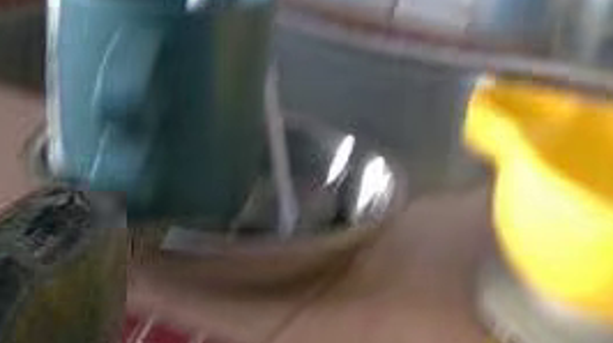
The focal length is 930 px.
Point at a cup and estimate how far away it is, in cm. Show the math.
Pixel: (155, 81)
Endpoints: (46, 85), (260, 98)
Apparent size = √((260 - 46)² + (98 - 85)²) = 214 px
Actual size ≈ 7.4 cm
Depth = focal length × actual size / apparent size = 930 × 7.4 / 214 = 32.2 cm
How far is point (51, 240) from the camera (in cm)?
7.9
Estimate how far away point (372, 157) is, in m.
0.388
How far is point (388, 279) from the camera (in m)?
0.353
